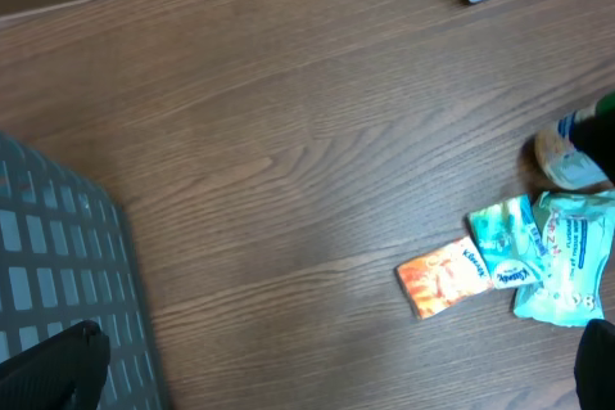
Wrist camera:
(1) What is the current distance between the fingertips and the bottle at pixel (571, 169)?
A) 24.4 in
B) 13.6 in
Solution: B) 13.6 in
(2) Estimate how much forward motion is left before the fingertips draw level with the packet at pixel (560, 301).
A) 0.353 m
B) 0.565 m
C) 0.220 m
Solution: C) 0.220 m
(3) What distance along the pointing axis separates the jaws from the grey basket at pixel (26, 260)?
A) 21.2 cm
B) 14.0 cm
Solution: B) 14.0 cm
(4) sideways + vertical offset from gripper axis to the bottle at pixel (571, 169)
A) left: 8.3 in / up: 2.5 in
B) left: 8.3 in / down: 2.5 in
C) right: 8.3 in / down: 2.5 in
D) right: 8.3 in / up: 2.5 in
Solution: C) right: 8.3 in / down: 2.5 in
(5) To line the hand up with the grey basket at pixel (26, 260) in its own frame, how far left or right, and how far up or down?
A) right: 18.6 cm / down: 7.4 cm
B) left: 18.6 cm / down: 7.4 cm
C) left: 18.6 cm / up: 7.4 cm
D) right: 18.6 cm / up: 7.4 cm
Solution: B) left: 18.6 cm / down: 7.4 cm
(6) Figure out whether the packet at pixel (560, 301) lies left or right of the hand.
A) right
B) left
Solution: A) right
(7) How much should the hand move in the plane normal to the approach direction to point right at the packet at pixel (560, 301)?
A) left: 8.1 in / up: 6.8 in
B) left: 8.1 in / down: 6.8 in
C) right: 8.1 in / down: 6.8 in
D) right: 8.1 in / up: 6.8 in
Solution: C) right: 8.1 in / down: 6.8 in
